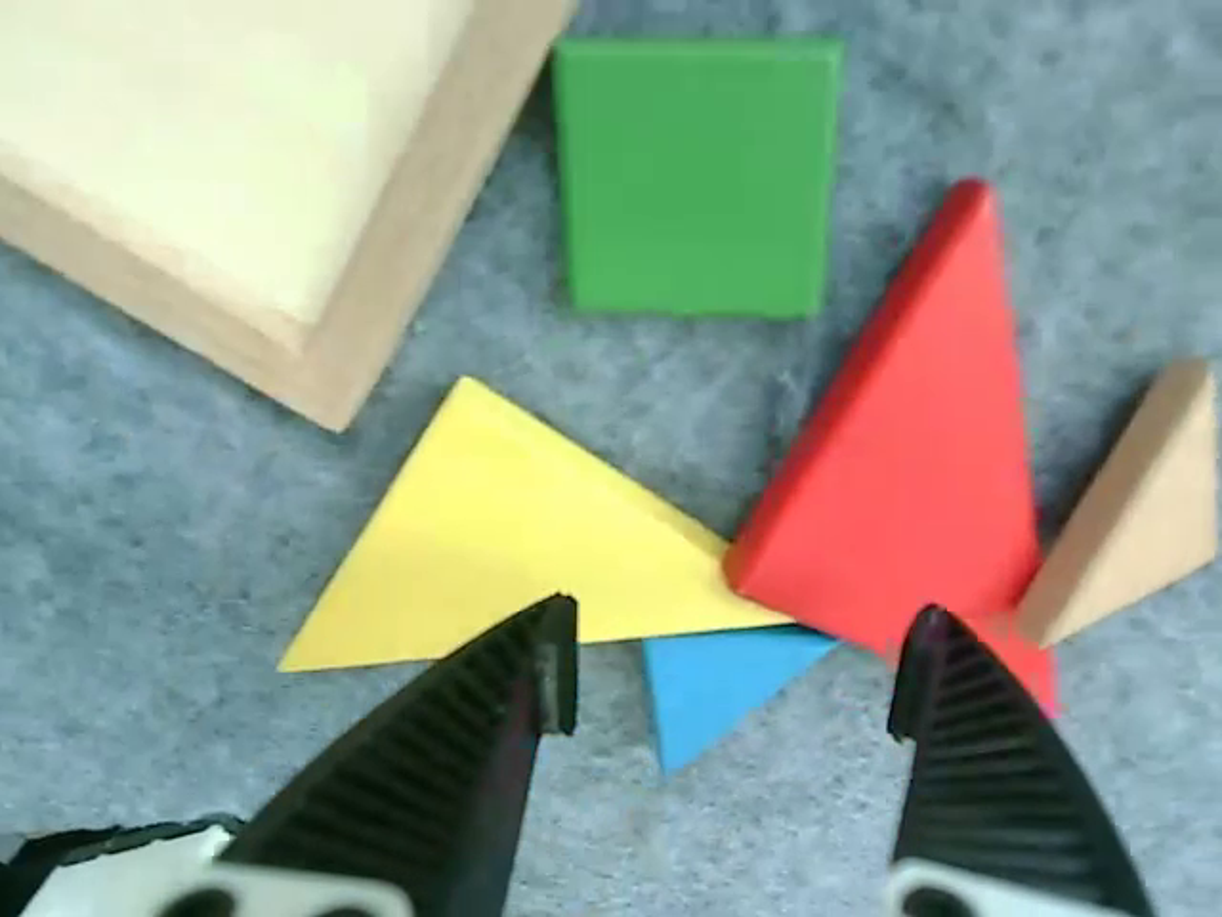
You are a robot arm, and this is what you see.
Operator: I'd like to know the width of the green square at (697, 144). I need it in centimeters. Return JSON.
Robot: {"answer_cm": 3.5}
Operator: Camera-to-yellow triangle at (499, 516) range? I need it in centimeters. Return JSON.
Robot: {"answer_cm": 13.5}
